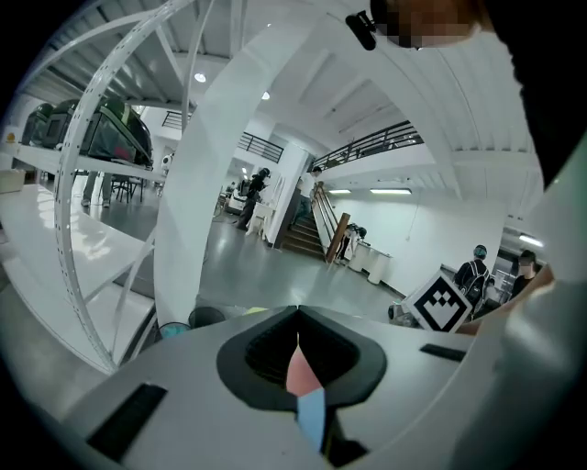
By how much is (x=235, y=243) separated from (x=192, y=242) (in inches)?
63.93

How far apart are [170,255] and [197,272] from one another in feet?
0.880

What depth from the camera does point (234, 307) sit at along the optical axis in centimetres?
87.5

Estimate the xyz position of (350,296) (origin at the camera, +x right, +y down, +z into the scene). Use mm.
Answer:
(809, 866, 1886)

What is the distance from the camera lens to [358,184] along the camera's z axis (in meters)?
4.084

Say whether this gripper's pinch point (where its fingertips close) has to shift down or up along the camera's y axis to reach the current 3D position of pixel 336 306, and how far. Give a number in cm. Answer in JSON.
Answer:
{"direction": "down", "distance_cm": 74.9}

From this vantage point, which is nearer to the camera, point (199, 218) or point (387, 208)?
point (199, 218)

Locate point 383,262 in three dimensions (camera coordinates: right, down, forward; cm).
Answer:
(196.8, 56.9, 278.6)

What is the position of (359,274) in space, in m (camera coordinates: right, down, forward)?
(1.605, 0.939, 3.246)

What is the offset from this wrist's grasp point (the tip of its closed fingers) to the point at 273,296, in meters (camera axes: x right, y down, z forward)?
(-0.223, 0.515, 1.147)

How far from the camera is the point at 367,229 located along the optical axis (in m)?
3.715

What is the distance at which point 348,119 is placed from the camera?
15.700 ft

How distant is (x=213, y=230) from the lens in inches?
89.99

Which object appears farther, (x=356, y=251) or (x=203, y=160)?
(x=356, y=251)

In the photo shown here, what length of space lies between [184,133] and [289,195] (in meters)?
2.227

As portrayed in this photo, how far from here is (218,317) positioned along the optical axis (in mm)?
788

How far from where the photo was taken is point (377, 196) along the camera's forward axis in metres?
3.650

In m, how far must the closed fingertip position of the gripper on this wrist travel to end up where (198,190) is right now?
0.703

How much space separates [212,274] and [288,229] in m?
2.309

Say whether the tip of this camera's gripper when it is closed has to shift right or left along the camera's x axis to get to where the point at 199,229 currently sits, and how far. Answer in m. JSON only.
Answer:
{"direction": "left", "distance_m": 0.525}

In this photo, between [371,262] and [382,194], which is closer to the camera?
[371,262]

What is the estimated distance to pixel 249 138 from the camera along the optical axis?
200.78 inches

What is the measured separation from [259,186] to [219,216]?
4.868 feet

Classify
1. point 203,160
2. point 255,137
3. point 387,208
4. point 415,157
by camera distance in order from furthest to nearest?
point 255,137 > point 387,208 > point 415,157 > point 203,160

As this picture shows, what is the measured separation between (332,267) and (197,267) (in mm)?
2672

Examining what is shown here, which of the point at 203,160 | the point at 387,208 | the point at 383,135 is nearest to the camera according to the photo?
the point at 203,160

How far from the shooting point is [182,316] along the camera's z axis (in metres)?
0.619
